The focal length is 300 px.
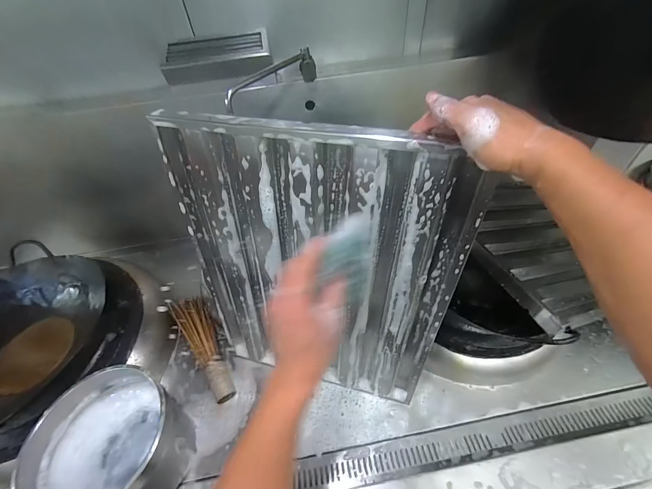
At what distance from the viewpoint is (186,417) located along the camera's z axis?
0.703 metres

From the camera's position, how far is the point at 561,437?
62.0 cm

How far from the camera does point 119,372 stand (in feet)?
1.979

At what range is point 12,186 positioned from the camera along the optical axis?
0.932m

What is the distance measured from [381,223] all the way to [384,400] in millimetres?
477

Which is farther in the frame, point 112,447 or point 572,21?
point 572,21

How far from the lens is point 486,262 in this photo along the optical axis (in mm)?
642

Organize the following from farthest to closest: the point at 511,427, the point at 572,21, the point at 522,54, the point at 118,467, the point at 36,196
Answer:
the point at 36,196 → the point at 522,54 → the point at 572,21 → the point at 511,427 → the point at 118,467

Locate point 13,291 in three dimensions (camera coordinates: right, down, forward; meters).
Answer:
(-0.806, 0.121, 0.770)

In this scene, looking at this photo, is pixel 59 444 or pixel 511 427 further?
pixel 511 427

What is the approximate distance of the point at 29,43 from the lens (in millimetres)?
787

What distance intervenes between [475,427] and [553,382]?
0.251 m

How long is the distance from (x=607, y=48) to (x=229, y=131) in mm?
933

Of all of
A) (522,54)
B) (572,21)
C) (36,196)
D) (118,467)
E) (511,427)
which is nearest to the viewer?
(118,467)

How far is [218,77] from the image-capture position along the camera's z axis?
2.289 feet

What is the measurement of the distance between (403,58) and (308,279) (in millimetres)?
799

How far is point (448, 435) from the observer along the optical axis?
64.5cm

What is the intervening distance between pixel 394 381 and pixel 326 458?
0.705ft

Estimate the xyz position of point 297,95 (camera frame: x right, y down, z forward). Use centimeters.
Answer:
(-7.3, -38.7, 77.7)

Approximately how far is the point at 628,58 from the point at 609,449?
0.845m

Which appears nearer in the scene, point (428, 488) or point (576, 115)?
point (428, 488)

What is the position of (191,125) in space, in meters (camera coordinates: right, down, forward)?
(-0.177, -0.156, 0.392)

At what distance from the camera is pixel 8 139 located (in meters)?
0.840
